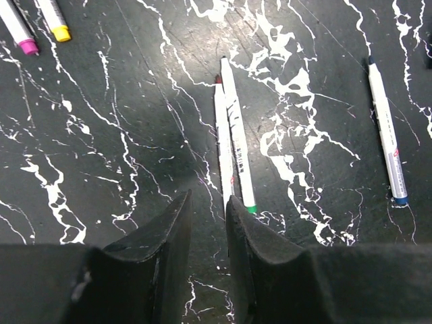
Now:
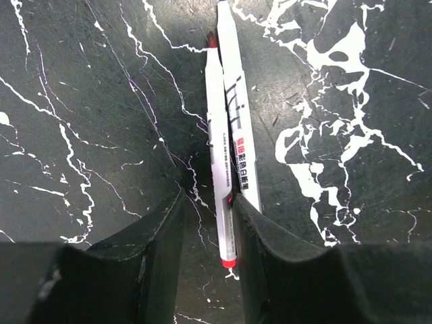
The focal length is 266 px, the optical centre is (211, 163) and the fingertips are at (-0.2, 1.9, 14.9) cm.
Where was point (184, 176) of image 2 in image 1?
[201, 166]
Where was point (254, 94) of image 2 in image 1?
[245, 111]
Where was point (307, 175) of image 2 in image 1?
[283, 164]
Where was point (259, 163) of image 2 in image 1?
[250, 155]
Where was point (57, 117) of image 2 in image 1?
[120, 128]
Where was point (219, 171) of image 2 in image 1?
[224, 161]
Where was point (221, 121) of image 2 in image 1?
[225, 127]
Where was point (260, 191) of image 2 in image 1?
[252, 176]
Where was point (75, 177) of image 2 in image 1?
[127, 169]
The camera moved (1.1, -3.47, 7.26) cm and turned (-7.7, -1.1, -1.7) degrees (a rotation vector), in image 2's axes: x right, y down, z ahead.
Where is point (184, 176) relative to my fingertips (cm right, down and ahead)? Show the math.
Same point in image 1: (201, 166)
Lens distortion: small
With the camera's turn undone = (201, 166) rotated by (7.7, 1.1, 1.7) degrees = (207, 130)
Disparity in y = 130 − 176 = -46 px
Pixels from centre = 130 − 163 = -33 px
Depth = (focal length × move down − pixels from centre × move ahead) / disparity = (266 × (-3.47) − (-33) × 7.26) / (-46) = (-923.02 − (-239.58)) / (-46) = -683.44 / (-46) = 14.9 cm
Right of the camera = (x − centre x) × depth / focal length = (184 − 211) × 14.9 / 266 = -1.5 cm
Down from the camera = (y − centre y) × depth / focal length = (176 − 163) × 14.9 / 266 = 0.7 cm
From the fingertips = (right, down, depth) − fingertips = (-1.5, 0.7, 14.9) − (-0.2, 1.9, 14.9) = (-1.3, -1.2, 0.0) cm
Would the fingertips close on that exact spot? maybe
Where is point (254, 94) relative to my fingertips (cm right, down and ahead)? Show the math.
Same point in image 1: (245, 111)
Lens distortion: small
With the camera's turn undone = (245, 111) rotated by (7.7, 1.1, 1.7) degrees = (254, 74)
Disparity in y = 74 − 94 = -20 px
Pixels from centre = 74 − 163 = -89 px
Depth = (focal length × move down − pixels from centre × move ahead) / disparity = (266 × (-3.47) − (-89) × 7.26) / (-20) = (-923.02 − (-646.14)) / (-20) = -276.88 / (-20) = 13.8 cm
Right of the camera = (x − centre x) × depth / focal length = (254 − 211) × 13.8 / 266 = 2.2 cm
Down from the camera = (y − centre y) × depth / focal length = (94 − 163) × 13.8 / 266 = -3.6 cm
From the fingertips = (right, down, depth) − fingertips = (2.2, -3.6, 13.8) − (-0.2, 1.9, 14.9) = (2.4, -5.5, -1.1) cm
Would the fingertips close on that exact spot? no
